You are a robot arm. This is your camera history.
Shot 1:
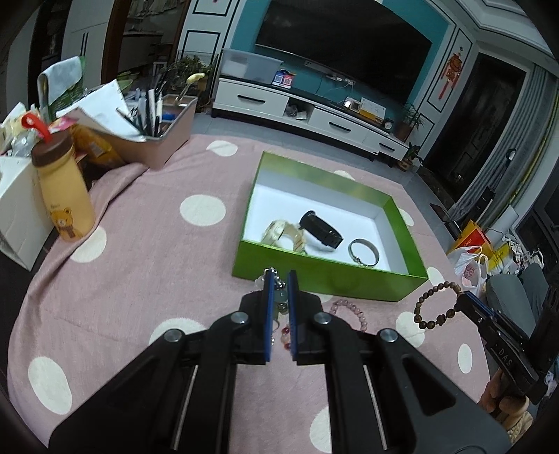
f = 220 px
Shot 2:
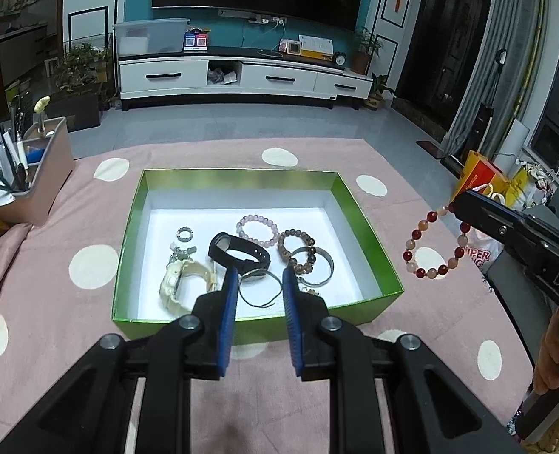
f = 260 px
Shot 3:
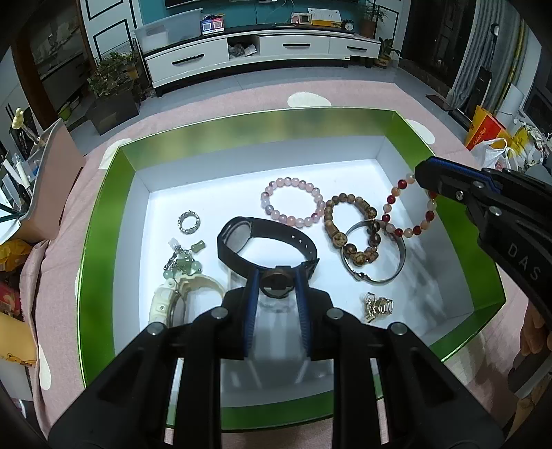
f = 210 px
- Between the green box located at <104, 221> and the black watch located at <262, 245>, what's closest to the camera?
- The green box
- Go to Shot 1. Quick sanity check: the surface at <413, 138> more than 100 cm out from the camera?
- Yes
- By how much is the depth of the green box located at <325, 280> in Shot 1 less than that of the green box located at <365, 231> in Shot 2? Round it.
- 6 cm
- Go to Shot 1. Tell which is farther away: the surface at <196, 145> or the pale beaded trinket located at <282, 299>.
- The surface at <196, 145>
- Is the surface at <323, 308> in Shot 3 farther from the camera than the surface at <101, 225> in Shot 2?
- No
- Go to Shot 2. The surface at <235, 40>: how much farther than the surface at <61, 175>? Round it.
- ~128 cm
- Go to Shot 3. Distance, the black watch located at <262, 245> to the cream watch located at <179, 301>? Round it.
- ~8 cm
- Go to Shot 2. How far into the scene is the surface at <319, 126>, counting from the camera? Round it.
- ~174 cm
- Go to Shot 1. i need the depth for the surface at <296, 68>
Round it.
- ~165 cm
